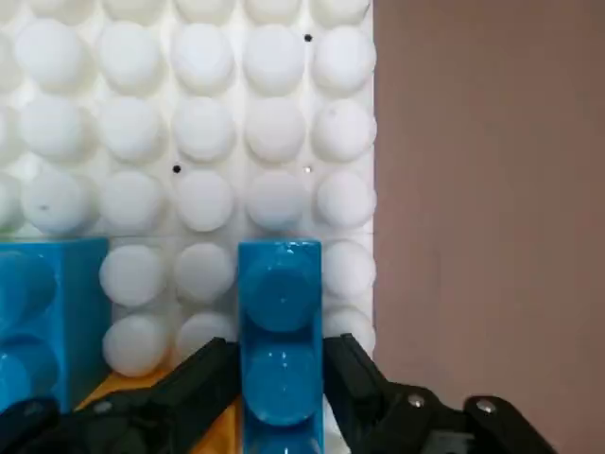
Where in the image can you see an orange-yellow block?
[225, 436]

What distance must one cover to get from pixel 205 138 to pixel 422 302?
14.3 cm

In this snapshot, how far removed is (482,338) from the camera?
209 millimetres

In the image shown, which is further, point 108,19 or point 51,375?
point 108,19

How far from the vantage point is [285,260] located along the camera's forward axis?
0.121 metres

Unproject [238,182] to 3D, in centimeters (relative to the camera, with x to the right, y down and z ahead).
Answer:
(-3.1, -2.3, 16.9)

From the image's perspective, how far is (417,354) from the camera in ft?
0.677

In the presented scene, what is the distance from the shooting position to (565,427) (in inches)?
8.49

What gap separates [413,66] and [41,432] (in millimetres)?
216

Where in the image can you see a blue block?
[281, 331]

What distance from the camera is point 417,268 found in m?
0.204

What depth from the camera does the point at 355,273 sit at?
0.163 meters

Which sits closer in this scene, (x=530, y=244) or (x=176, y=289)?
(x=176, y=289)

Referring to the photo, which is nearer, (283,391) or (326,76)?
(283,391)

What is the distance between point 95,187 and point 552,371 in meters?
0.266

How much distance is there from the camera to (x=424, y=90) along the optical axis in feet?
0.656

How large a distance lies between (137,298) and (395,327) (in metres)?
0.134

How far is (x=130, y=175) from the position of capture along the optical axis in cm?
15.7

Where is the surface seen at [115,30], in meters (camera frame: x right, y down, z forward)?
(-0.080, -0.084, 0.153)
